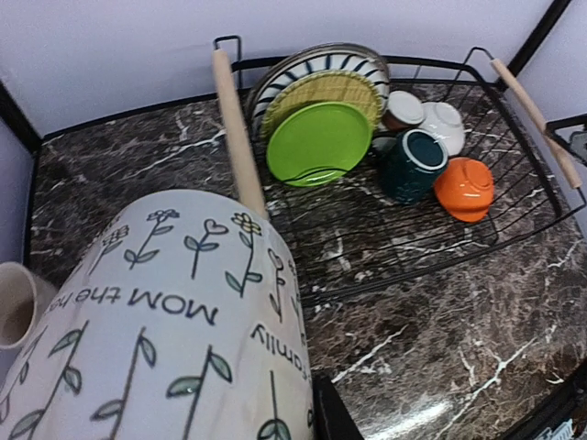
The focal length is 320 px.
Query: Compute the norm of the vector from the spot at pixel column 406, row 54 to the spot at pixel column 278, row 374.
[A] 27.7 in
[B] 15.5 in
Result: A
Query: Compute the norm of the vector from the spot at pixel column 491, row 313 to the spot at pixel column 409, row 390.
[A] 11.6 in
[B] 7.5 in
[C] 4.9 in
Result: B
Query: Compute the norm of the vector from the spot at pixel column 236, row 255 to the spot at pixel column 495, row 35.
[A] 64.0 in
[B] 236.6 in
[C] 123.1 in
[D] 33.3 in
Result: D
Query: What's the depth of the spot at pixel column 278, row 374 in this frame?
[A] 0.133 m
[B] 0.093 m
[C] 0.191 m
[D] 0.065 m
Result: D
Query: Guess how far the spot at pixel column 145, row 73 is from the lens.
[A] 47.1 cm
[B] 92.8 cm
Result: A
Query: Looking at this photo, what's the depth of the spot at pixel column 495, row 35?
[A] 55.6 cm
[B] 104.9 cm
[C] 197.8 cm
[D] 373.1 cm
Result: A
